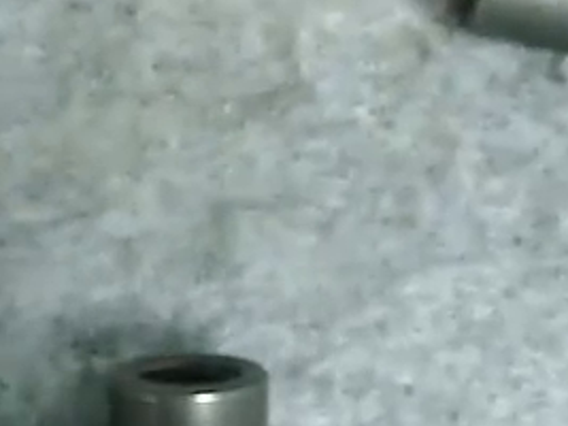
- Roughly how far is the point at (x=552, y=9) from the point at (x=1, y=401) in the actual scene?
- 100 millimetres
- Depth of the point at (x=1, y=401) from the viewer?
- 133 millimetres
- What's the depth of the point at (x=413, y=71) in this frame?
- 157 millimetres
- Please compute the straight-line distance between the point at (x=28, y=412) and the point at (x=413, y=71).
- 80 millimetres
